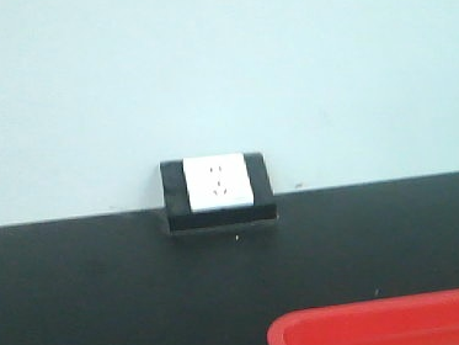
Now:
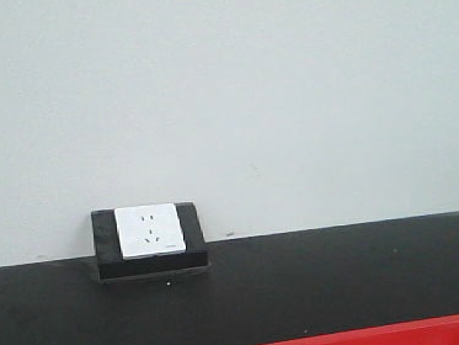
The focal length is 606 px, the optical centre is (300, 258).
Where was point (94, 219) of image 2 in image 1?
[163, 170]
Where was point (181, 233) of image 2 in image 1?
[249, 185]
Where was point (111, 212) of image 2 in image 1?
[179, 163]
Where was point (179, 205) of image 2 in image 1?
[247, 155]
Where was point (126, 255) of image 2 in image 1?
[194, 208]
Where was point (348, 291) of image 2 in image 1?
[423, 248]
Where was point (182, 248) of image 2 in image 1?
[250, 200]
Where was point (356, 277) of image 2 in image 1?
[431, 234]
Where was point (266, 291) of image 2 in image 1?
[336, 247]
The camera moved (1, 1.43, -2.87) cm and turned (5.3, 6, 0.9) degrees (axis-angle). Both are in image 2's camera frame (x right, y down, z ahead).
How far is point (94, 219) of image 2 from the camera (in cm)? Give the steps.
In image 1: (163, 170)
Lens distortion: small
Without the rotation = (163, 170) rotated by (-5.3, -6, -0.9) degrees = (95, 228)
Parallax in y = 228 - 219 = 9 px, too small to triangulate
Estimated depth: about 85.6 cm
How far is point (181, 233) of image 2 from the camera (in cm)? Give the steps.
In image 1: (249, 185)
Lens distortion: small
Without the rotation = (249, 185) rotated by (-5.3, -6, -0.9) degrees = (184, 242)
Parallax in y = 242 - 233 = 9 px, too small to triangulate
Estimated depth: about 86.9 cm
